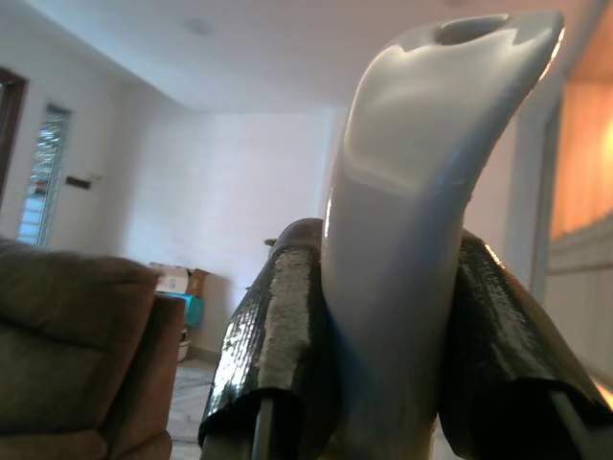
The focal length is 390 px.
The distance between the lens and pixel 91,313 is 90.8 centimeters.
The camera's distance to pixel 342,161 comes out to 6.3 centimeters.
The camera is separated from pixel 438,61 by 6.4 centimeters.
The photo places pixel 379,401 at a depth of 6.2 centimeters.
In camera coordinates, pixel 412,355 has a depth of 6.0 centimeters.
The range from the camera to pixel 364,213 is 5.8 centimeters.
